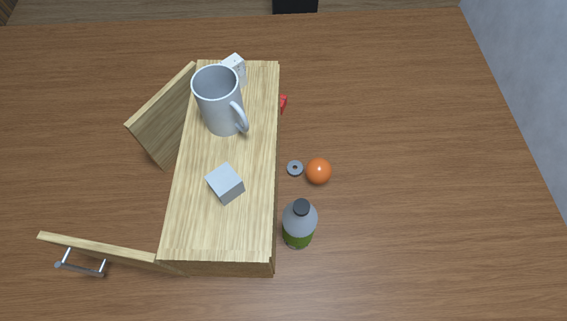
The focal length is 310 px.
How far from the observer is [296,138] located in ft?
2.753

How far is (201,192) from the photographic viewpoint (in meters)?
0.537

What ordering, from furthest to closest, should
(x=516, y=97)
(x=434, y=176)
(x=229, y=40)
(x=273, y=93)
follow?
(x=229, y=40), (x=516, y=97), (x=434, y=176), (x=273, y=93)

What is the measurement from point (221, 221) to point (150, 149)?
11.57 inches

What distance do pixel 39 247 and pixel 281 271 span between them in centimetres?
56.0

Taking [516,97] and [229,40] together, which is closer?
[516,97]

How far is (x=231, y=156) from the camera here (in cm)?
57.0

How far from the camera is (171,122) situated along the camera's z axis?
70.7cm

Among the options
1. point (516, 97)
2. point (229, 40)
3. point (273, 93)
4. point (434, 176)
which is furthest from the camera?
point (229, 40)

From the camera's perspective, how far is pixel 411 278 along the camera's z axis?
67.5cm

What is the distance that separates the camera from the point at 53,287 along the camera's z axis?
2.194 ft

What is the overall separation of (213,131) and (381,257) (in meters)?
0.462

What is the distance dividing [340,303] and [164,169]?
1.717 ft

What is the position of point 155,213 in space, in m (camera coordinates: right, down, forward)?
(-0.310, 0.129, 0.744)

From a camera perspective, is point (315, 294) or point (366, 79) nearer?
point (315, 294)

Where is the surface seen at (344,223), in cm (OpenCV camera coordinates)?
(14.6, 15.0, 73.1)

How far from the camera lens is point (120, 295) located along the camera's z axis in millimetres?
661

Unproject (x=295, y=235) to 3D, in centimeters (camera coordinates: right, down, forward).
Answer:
(2.3, 14.3, 58.2)

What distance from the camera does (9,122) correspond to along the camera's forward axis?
34.09 inches

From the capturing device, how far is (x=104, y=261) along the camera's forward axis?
644 millimetres

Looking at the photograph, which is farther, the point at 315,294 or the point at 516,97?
the point at 516,97

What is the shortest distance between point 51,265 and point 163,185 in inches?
11.44

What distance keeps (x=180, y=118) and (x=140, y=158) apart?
18.5 cm
